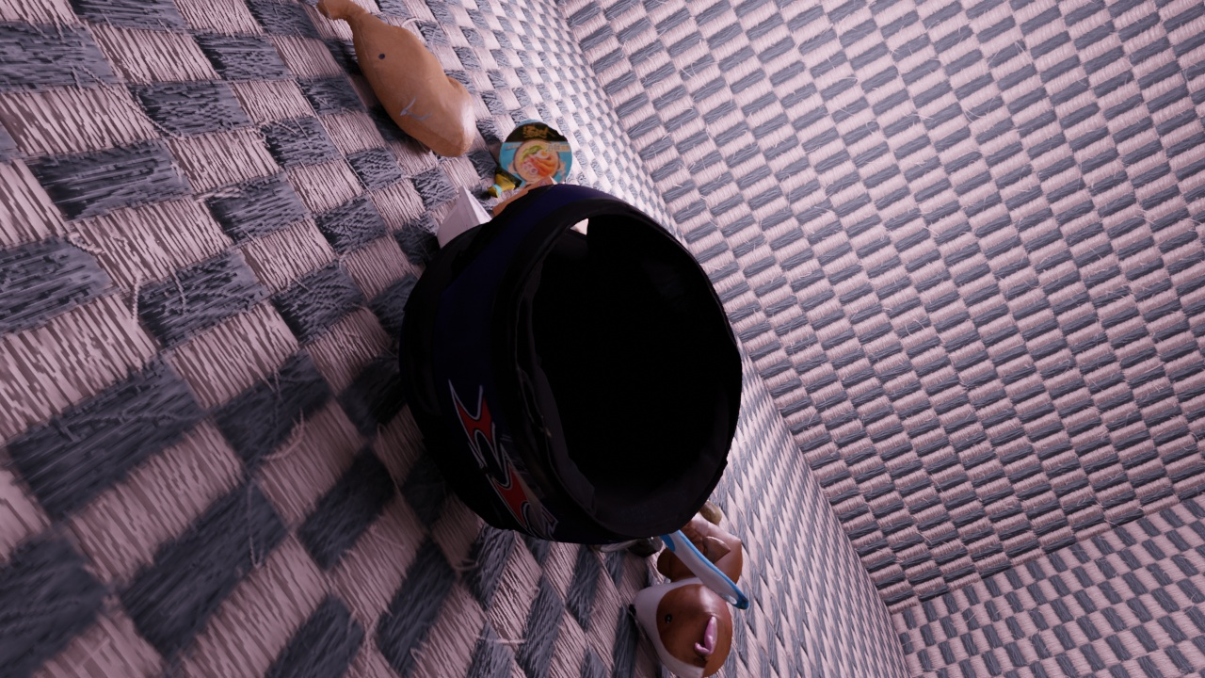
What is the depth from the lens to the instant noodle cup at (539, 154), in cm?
135.9
